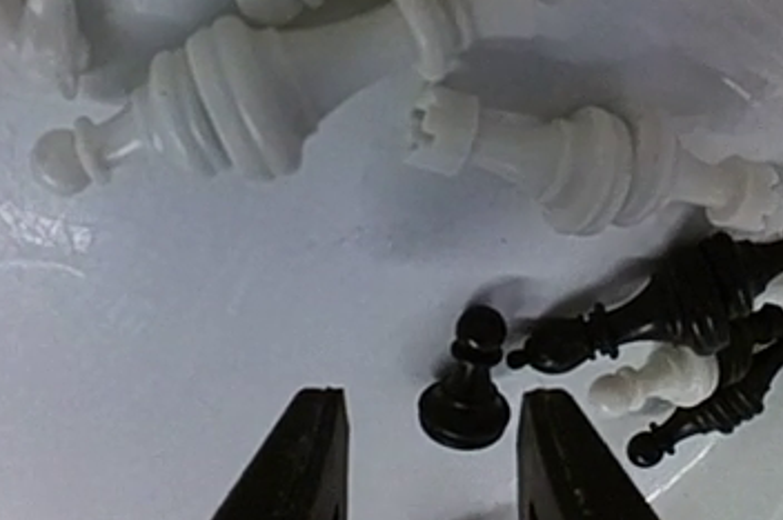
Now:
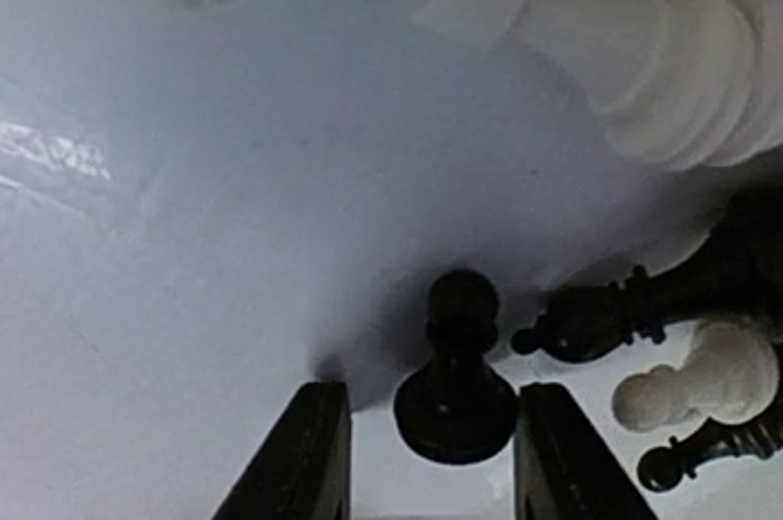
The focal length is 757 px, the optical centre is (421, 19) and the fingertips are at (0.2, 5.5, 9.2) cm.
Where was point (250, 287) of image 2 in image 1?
[311, 341]
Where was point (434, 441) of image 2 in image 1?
[454, 431]
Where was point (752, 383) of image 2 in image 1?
[698, 376]
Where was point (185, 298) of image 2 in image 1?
[267, 358]
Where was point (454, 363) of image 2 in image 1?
[470, 369]
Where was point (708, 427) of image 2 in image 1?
[678, 413]
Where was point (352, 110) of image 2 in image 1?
[369, 214]
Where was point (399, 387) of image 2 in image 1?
[422, 393]
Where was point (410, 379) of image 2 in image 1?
[432, 386]
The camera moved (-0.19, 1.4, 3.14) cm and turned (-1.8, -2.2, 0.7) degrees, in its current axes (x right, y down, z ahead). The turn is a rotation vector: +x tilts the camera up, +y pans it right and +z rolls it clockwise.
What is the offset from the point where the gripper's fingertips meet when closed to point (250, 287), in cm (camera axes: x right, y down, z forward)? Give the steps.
In image 1: (311, 341)
Lens distortion: too large to triangulate
Depth ≈ 8.2 cm
Right of the camera ≈ -2.0 cm
Down from the camera ≈ 3.1 cm
From the fingertips = (right, down, depth) − fingertips = (-2.0, 3.1, 8.2) − (0.2, 5.5, 9.2) = (-2.2, -2.4, -1.0) cm
Would the fingertips close on that exact spot? no
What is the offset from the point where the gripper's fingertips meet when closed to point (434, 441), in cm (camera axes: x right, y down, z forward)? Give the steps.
In image 1: (454, 431)
Lens distortion: too large to triangulate
Depth ≈ 8.2 cm
Right of the camera ≈ 0.2 cm
Down from the camera ≈ 5.1 cm
From the fingertips = (right, down, depth) − fingertips = (0.2, 5.1, 8.2) − (0.2, 5.5, 9.2) = (0.0, -0.4, -1.0) cm
Would the fingertips close on that exact spot? yes
